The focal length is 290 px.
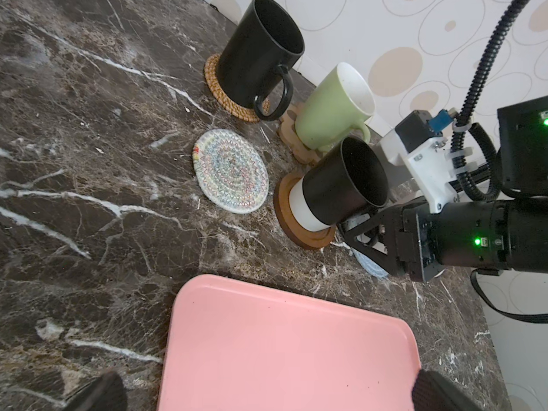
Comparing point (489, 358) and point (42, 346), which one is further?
point (489, 358)

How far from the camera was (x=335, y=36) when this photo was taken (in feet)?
1.86

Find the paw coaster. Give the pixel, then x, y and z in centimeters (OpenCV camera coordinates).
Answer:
[289,133], at (2.4, -10.4, 46.6)

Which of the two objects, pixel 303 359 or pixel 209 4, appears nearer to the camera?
pixel 303 359

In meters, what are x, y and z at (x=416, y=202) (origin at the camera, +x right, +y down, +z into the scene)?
(0.139, -0.002, 0.289)

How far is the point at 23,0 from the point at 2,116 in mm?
130

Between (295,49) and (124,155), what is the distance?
0.827ft

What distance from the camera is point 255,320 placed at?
29.9cm

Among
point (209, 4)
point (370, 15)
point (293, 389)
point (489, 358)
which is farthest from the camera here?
point (489, 358)

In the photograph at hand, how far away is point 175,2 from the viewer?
0.43m

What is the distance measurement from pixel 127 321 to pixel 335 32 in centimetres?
55.9

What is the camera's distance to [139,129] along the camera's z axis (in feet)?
1.02

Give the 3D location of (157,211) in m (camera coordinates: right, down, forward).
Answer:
(-0.114, 0.006, 0.285)

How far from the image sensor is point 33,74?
267 mm

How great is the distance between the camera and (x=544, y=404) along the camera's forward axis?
23.47 inches

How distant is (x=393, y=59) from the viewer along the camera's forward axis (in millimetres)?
603

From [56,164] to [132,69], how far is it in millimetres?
144

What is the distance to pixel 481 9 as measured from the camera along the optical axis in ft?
1.75
